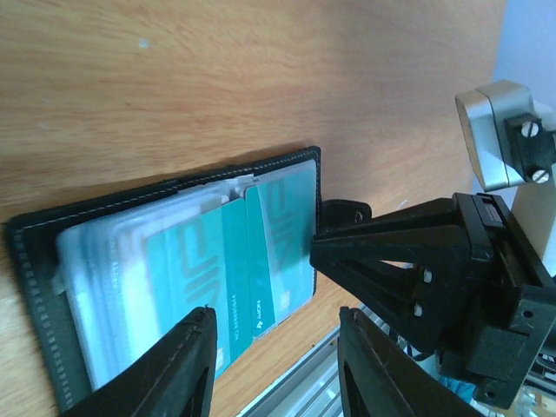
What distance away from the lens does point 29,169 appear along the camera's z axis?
3.92 inches

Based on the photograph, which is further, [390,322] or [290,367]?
[290,367]

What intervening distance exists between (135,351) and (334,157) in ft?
0.540

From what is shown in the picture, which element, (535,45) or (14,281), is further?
(535,45)

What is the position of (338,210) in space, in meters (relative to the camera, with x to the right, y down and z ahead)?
(0.041, 0.003, 0.221)

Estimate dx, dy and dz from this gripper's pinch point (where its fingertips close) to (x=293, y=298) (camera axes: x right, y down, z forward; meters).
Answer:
(0.010, 0.022, 0.112)

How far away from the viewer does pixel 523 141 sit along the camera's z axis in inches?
5.20

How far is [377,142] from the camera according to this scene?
0.279 metres

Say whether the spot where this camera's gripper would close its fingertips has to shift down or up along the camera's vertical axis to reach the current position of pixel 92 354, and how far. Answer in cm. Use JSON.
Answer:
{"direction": "down", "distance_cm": 1.8}

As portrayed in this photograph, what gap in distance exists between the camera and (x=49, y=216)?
104mm

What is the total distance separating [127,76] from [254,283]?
4.34 inches

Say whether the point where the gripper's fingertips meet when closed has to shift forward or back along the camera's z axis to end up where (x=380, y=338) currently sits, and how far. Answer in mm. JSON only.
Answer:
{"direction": "back", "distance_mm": 22}

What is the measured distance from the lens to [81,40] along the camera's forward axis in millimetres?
103

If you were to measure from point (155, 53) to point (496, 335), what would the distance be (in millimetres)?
169

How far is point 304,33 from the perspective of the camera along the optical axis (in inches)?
7.15

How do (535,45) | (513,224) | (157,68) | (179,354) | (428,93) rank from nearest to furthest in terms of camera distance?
(179,354), (157,68), (513,224), (428,93), (535,45)

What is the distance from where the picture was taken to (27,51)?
0.307ft

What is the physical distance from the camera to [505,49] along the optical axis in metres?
0.580

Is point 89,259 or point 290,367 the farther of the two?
point 290,367

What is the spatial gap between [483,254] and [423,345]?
0.058m

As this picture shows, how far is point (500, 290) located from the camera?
143 millimetres

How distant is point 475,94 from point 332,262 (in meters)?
0.108

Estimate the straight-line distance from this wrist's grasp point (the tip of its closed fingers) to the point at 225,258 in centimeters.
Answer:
6.4

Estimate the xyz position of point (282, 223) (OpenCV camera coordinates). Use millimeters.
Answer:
(4, 10, 184)

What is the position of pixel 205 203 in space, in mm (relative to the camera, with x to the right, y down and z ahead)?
(-29, -1, 141)

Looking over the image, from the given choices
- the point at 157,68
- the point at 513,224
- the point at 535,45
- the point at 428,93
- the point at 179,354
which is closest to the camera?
the point at 179,354

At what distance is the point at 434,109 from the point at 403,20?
13.3 centimetres
